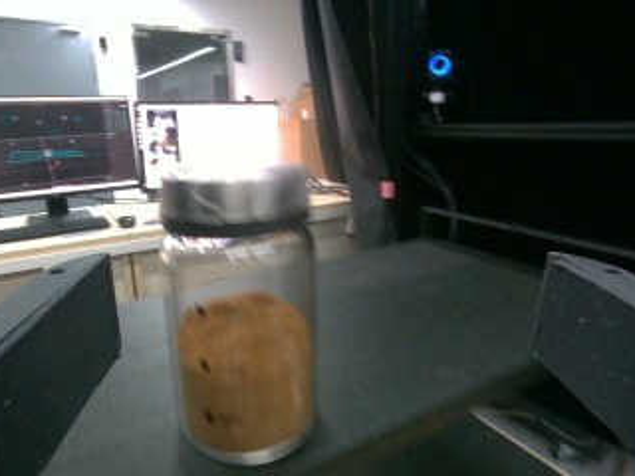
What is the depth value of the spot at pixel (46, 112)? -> Around 1.42 meters.
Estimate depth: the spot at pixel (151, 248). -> 1.41 meters.
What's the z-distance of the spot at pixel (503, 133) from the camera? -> Depth: 1.23 meters.
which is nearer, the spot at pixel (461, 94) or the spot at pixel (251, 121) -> Pretty sure it's the spot at pixel (461, 94).
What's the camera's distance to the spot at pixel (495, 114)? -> 1.32 meters or so.
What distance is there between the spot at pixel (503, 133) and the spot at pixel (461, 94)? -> ~0.25 meters
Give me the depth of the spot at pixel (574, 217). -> Maybe 1.21 meters.
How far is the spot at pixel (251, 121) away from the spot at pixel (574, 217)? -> Looks like 1.23 meters.
